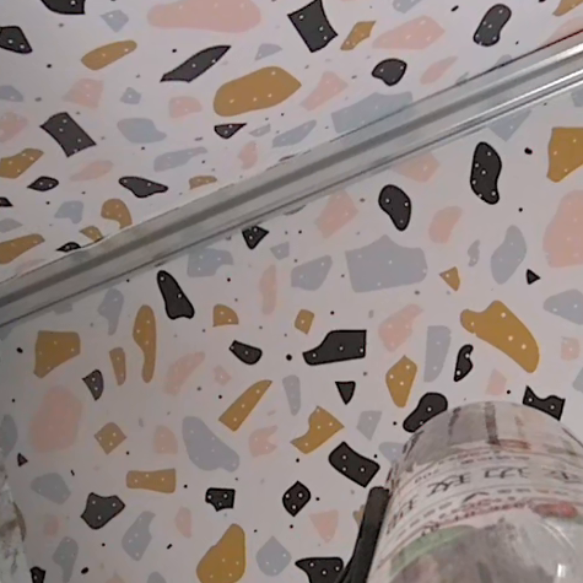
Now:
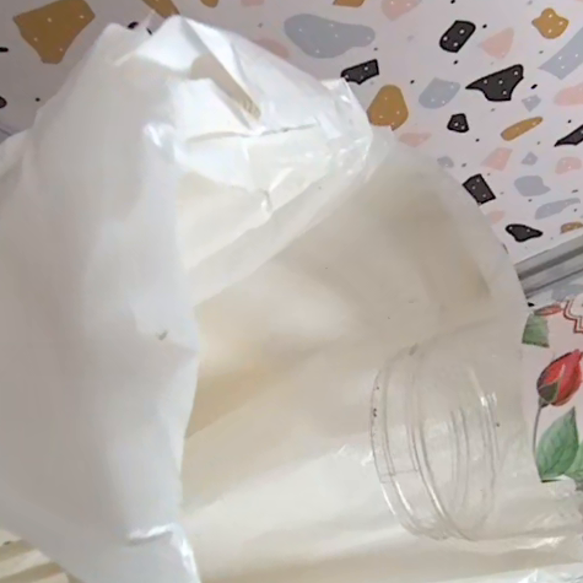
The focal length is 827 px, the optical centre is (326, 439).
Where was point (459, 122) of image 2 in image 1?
[14, 38]
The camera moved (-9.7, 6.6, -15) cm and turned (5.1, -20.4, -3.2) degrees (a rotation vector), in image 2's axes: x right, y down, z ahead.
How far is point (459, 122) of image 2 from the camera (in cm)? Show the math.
Match in image 1: (14, 38)
Lens distortion: small, but non-square pixels can throw off triangulation
Estimated depth: about 66.7 cm
